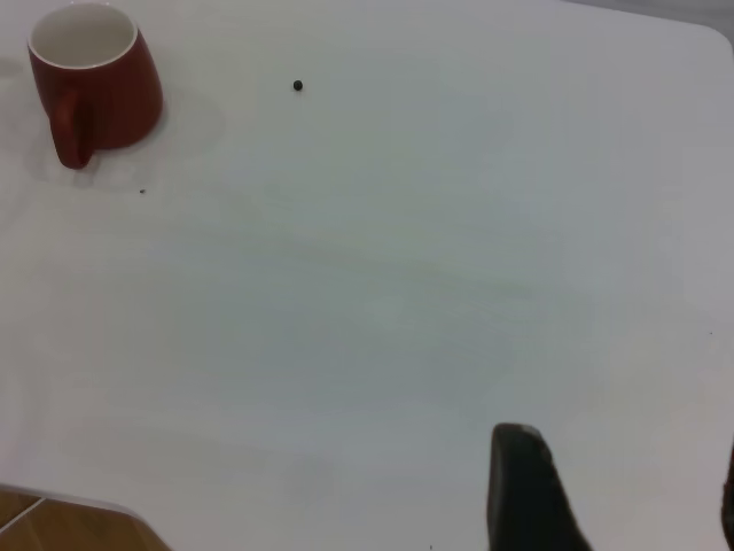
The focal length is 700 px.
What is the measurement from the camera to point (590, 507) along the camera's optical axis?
1.445 feet

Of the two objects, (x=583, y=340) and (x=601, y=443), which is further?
(x=583, y=340)

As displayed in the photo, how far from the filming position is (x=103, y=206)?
0.55m

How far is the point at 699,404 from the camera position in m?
0.48

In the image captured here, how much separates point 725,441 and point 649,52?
381mm

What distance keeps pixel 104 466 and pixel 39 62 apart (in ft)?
0.96

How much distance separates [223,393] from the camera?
47.1 cm

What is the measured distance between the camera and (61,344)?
0.48 metres

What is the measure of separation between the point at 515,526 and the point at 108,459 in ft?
1.33

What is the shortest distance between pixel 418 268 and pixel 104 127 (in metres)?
0.27

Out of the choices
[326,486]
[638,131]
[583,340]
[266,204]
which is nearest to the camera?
[326,486]

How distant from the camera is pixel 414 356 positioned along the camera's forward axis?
491 millimetres

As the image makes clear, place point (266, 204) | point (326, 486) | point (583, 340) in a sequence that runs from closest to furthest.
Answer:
point (326, 486)
point (583, 340)
point (266, 204)

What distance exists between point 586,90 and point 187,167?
361 mm

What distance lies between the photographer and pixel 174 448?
1.477 ft

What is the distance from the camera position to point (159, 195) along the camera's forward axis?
0.56 metres

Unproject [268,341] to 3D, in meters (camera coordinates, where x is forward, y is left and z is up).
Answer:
(0.493, 0.065, -0.042)

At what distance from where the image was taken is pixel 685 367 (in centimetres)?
49.5

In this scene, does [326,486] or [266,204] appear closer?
[326,486]

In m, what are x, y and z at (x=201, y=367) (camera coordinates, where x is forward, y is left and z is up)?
(0.480, 0.109, -0.059)

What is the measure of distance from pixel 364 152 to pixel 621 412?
0.29 meters

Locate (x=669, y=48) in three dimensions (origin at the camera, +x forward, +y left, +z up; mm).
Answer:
(671, -294, 222)

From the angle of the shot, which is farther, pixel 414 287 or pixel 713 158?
pixel 713 158
